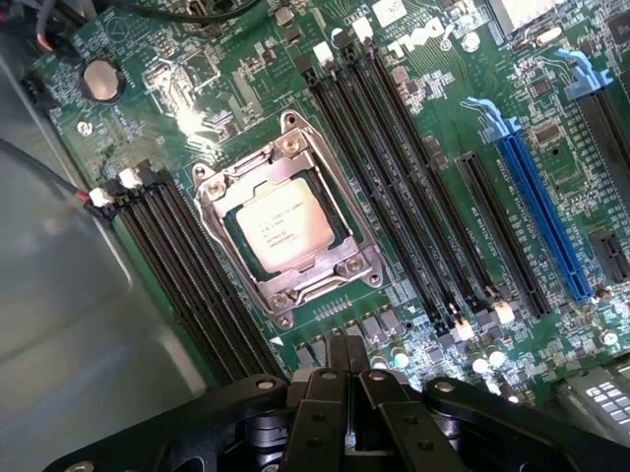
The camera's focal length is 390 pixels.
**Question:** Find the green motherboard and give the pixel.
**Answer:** <443, 147>

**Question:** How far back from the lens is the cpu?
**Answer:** The cpu sits about 7.9 inches away.

